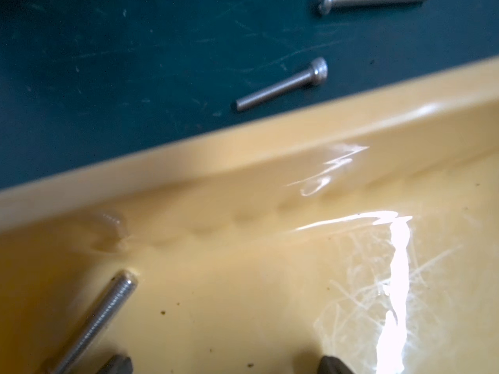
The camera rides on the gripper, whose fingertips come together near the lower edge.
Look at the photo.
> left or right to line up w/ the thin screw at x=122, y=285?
left
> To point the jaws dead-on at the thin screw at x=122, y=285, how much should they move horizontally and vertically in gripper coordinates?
left by 1.4 inches, up by 1.1 inches
